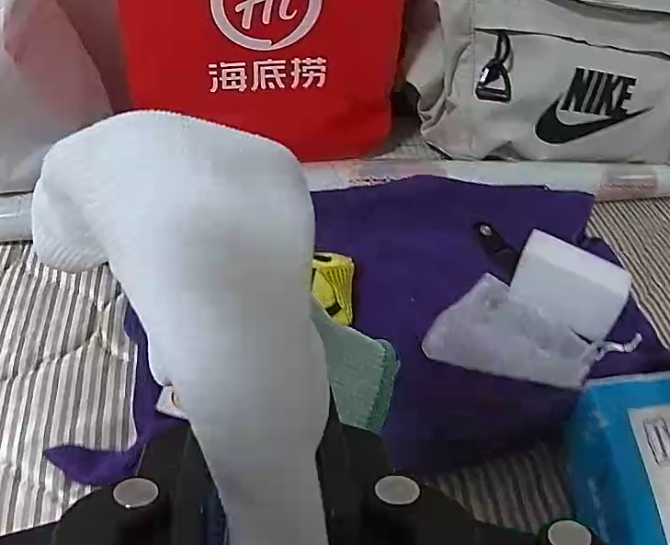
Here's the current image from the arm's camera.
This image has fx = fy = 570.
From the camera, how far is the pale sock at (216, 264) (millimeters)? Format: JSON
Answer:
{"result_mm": 83}
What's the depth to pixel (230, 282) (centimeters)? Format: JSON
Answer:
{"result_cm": 8.3}
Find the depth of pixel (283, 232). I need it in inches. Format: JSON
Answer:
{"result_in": 3.6}
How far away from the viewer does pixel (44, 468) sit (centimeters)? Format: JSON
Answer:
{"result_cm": 27.7}
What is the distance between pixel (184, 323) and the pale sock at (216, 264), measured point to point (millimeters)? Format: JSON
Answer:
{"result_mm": 10}
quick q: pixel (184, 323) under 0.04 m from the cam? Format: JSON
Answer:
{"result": false}
